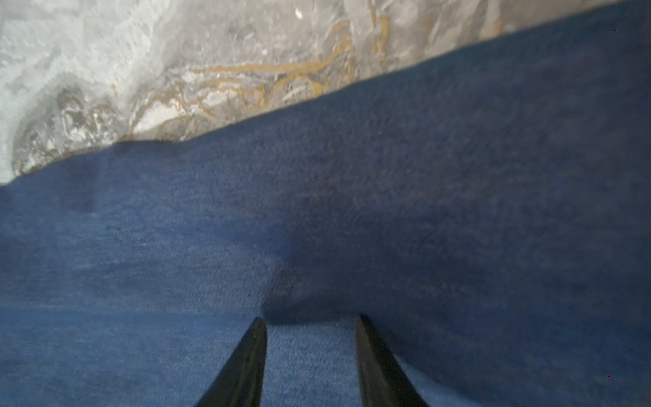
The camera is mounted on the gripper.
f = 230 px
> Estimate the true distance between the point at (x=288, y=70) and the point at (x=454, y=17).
Around 56 millimetres.
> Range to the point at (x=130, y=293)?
Around 122 millimetres.
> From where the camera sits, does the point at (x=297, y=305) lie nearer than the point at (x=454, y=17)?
Nope.
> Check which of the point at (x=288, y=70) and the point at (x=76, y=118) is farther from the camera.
The point at (x=76, y=118).
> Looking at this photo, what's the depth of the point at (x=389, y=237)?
Around 83 millimetres.
